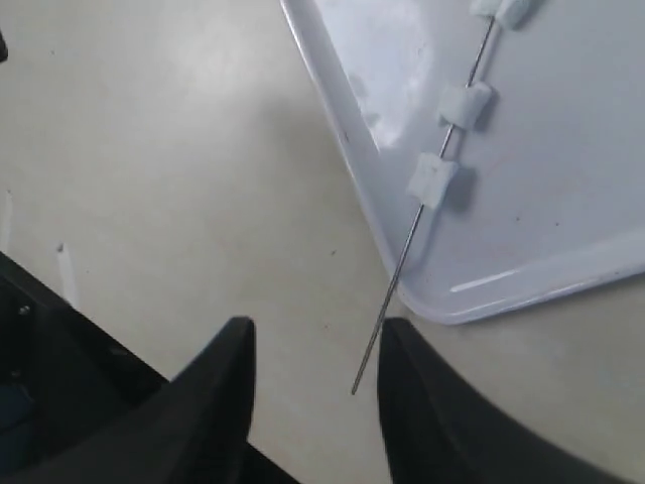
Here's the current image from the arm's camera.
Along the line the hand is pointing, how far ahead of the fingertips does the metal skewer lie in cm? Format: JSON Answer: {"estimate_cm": 17.1}
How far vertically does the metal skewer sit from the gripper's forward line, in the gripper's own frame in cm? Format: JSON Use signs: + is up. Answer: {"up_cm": 7.2}
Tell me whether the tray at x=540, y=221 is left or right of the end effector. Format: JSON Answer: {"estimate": "right"}
